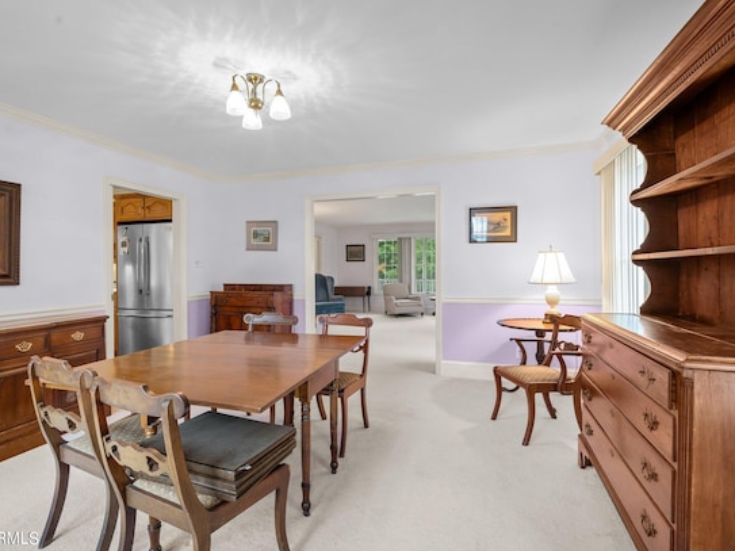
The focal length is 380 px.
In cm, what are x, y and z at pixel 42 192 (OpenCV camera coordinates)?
(-254, -64, 289)

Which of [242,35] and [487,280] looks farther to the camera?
[487,280]

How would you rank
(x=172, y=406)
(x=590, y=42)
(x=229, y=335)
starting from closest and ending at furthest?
(x=172, y=406)
(x=590, y=42)
(x=229, y=335)

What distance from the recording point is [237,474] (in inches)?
50.5

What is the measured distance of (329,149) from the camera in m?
3.88

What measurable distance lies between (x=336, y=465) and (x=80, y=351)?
2.15 m

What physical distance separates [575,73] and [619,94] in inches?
21.8

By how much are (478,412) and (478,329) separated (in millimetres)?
1179

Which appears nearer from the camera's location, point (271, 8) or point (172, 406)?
point (172, 406)

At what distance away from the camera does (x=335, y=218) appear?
9.08 meters

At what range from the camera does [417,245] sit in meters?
10.4

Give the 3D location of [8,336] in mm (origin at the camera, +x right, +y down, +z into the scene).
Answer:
(-2292, 389, 2354)

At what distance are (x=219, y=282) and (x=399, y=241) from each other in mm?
6144

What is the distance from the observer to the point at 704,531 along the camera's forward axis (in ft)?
3.80

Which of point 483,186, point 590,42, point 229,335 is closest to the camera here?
point 590,42

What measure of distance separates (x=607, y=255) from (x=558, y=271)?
22.7 inches

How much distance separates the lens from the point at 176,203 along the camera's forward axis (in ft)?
14.3

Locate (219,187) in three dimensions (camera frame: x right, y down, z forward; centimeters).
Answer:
(-193, -115, 493)

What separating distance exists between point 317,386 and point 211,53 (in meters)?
1.90

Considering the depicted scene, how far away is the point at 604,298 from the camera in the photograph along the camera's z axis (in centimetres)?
364

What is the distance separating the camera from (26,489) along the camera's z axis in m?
2.02

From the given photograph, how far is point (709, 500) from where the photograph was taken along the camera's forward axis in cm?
115

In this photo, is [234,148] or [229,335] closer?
[229,335]
